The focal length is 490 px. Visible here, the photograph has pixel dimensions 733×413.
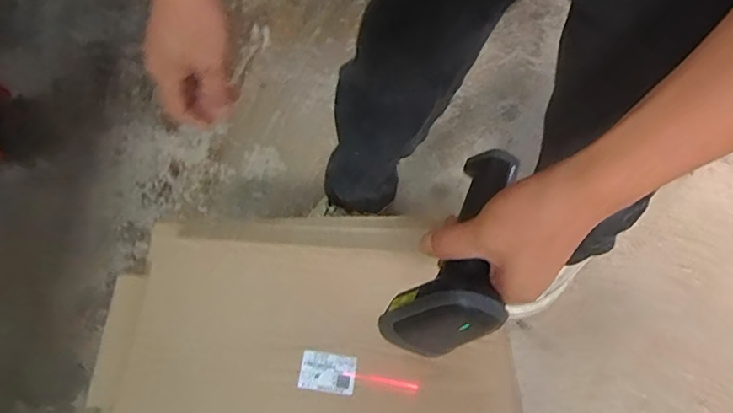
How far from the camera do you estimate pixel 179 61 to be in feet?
1.33

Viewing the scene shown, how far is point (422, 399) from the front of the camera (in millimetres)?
549

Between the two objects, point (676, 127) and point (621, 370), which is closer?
point (676, 127)

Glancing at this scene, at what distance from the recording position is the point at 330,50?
3.924ft

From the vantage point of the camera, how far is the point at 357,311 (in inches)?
23.75

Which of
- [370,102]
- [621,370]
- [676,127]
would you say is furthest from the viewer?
[621,370]

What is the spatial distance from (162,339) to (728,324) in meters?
0.98

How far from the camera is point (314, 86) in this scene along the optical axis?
3.760 ft

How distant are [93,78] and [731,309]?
1.44m

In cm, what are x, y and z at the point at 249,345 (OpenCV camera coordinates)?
(-14.3, 17.0, 60.4)

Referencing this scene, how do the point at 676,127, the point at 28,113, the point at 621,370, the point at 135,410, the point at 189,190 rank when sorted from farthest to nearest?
the point at 28,113 > the point at 189,190 > the point at 621,370 > the point at 135,410 > the point at 676,127

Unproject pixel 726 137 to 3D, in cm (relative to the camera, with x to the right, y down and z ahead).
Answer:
(19.7, -3.8, 27.1)

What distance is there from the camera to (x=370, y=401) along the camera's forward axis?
56.2 cm

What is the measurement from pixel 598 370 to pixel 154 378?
720 millimetres

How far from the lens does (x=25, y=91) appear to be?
114.3 centimetres

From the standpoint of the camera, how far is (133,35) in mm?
1229

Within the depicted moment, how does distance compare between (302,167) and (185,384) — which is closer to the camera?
(185,384)

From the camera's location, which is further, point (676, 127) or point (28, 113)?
point (28, 113)

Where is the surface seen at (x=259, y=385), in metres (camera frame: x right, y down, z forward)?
(-0.127, 0.211, 0.584)

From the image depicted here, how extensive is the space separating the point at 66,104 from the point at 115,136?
174 millimetres

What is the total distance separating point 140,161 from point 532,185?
0.93 meters

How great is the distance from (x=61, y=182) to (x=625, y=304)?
1171 millimetres

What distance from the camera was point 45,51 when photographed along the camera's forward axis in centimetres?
119.9
